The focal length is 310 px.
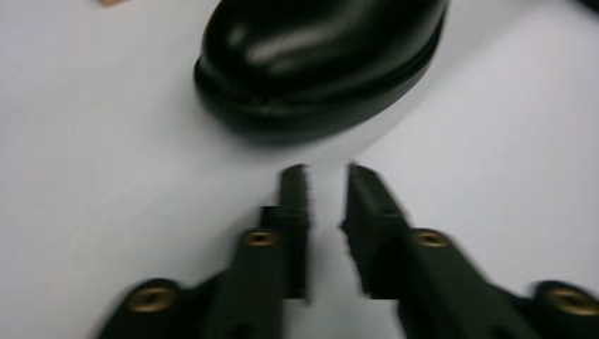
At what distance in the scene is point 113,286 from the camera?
4.54 inches

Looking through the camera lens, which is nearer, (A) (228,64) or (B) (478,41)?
(A) (228,64)

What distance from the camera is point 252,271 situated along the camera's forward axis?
0.059 m

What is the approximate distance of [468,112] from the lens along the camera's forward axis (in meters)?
0.175

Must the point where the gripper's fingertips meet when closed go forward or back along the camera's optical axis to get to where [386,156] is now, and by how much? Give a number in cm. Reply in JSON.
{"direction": "forward", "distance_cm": 4.2}

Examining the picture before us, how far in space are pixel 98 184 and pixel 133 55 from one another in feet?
0.278

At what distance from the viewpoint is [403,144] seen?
0.525ft

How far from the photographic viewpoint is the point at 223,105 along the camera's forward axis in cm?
11.3

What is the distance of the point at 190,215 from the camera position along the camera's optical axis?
13.2 cm

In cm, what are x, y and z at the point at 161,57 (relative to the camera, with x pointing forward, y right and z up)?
(17.9, -8.1, 6.6)

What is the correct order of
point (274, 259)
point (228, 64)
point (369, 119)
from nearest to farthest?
point (274, 259) < point (228, 64) < point (369, 119)

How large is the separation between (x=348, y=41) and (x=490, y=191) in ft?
0.329

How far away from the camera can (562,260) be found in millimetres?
134

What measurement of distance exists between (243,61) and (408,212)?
97 mm

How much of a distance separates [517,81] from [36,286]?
0.269 meters

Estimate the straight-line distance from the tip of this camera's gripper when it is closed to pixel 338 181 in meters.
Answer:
0.034

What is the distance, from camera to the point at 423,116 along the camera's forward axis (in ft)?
0.561

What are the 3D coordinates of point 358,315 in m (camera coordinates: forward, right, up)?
(0.117, 0.022, -0.056)

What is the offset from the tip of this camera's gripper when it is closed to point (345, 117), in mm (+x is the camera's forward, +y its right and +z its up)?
(24, 11, 31)

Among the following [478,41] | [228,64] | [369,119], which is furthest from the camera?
[478,41]

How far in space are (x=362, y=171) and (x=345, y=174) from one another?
0.165 ft

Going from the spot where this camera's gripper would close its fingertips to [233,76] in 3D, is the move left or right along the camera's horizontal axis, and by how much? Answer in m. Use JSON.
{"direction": "left", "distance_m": 0.034}

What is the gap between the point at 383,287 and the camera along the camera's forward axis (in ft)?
0.261

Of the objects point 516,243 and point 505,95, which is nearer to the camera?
point 516,243

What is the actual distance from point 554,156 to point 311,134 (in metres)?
0.135

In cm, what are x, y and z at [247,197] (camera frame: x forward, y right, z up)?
(13.8, -2.3, -1.2)

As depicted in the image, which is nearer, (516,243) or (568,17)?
(516,243)
